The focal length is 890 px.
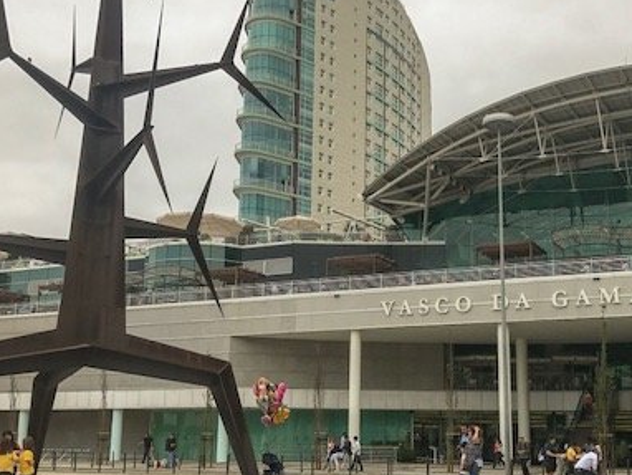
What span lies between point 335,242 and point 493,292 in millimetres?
28166

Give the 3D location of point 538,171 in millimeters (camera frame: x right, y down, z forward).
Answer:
(14987, -4461, 59060)

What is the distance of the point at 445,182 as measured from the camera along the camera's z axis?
60832 mm

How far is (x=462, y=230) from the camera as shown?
2348 inches

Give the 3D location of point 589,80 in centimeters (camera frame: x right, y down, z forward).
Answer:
(1546, -888, 4941)

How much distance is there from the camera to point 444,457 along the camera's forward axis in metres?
47.1

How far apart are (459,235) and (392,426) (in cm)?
1642

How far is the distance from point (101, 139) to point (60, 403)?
1268 inches

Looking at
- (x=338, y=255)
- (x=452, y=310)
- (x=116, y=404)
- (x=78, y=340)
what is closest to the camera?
(x=78, y=340)

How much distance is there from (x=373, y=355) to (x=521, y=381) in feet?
28.2

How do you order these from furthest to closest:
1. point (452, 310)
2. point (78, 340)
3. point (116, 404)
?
point (116, 404), point (452, 310), point (78, 340)

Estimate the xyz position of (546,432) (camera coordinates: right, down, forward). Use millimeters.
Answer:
(12359, 10466, 46648)

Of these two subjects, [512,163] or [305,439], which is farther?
[512,163]

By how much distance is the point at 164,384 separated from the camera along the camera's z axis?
162 ft

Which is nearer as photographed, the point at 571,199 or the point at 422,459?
the point at 422,459

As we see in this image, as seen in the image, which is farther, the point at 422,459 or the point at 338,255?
the point at 338,255

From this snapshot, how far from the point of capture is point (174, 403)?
4893 cm

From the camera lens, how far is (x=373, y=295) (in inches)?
1706

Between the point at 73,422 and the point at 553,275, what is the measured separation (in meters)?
31.3

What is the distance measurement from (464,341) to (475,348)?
1864 millimetres

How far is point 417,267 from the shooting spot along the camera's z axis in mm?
61956

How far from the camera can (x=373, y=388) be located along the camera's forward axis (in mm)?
48563

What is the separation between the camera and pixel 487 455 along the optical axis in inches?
1669
